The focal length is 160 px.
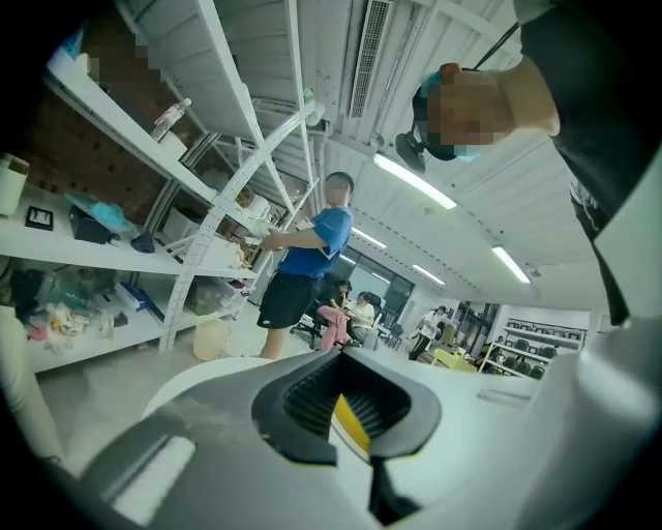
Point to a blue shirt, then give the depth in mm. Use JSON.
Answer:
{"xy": [304, 262], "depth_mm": 883}

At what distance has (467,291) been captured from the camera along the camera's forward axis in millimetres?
3948

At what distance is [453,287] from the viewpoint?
4230mm

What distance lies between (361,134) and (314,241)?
1956 mm

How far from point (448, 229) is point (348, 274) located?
2920mm

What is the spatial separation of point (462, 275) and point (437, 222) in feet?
7.342

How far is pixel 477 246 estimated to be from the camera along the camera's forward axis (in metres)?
2.342

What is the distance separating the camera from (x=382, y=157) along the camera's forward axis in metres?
1.496

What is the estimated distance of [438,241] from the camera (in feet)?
9.822

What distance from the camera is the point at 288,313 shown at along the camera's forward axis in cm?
85.6

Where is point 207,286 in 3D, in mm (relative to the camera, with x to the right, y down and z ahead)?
(-967, 137, 992)

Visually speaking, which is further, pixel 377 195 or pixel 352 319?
pixel 377 195

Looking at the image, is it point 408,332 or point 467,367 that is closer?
point 467,367

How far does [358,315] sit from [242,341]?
62.21 inches

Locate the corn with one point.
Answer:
[352, 422]

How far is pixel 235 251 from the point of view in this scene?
1.067 m

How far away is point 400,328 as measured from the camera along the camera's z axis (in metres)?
4.453

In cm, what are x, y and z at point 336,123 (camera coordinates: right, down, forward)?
(2.8, -196.2, 166.9)

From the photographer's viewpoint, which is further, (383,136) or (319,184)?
(319,184)
